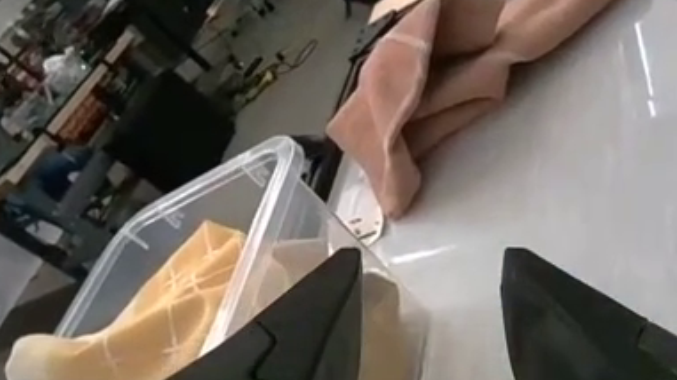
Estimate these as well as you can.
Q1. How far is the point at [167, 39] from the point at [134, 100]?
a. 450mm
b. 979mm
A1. b

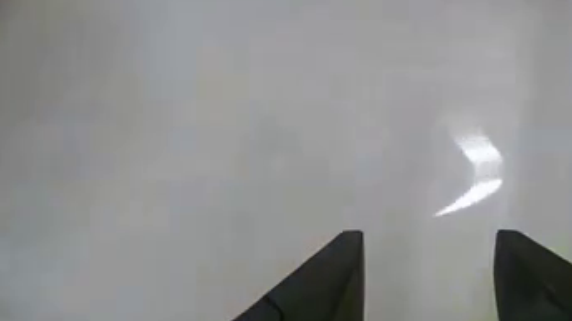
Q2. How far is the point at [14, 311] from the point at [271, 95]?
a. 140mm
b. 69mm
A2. a

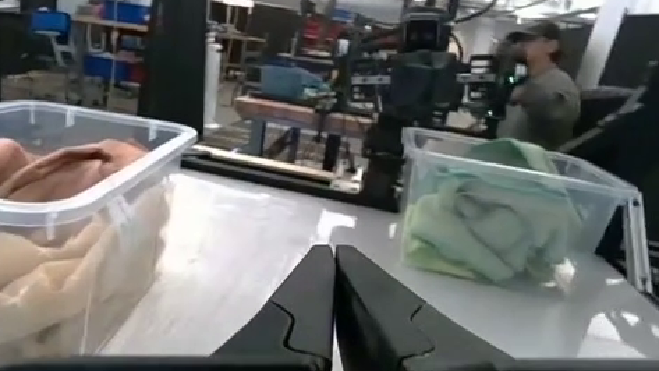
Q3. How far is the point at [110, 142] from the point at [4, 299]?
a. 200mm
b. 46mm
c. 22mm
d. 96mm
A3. a

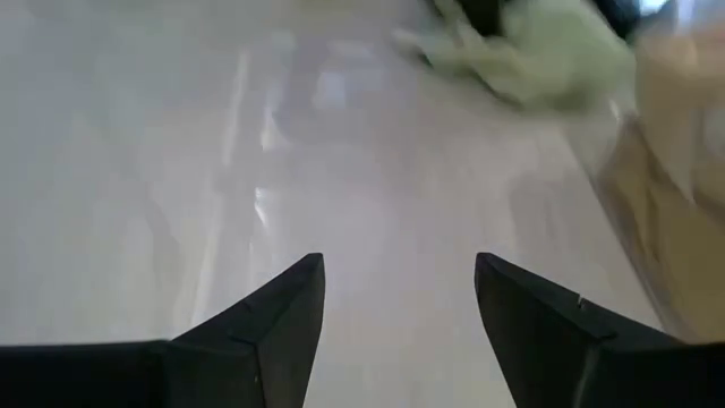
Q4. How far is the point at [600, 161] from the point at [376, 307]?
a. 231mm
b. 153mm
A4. a

